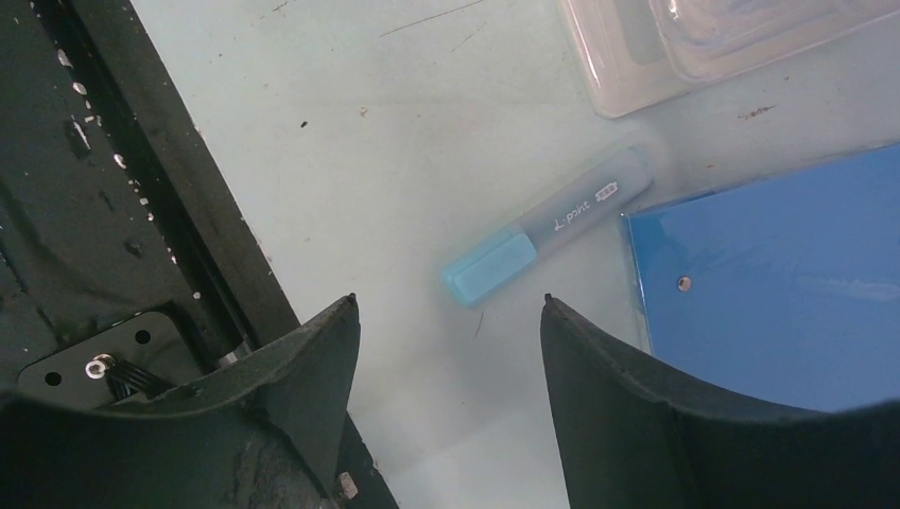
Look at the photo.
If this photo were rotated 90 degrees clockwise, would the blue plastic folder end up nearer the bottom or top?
bottom
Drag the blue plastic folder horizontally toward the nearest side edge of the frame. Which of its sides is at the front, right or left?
right
